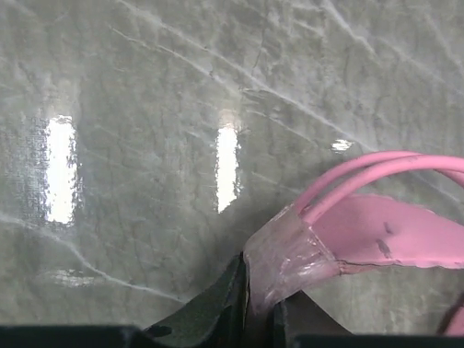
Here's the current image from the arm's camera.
(1) Determine whether the pink headset is within 2.2 inches of the end-effector fingertips. Return a boolean.
Solution: true
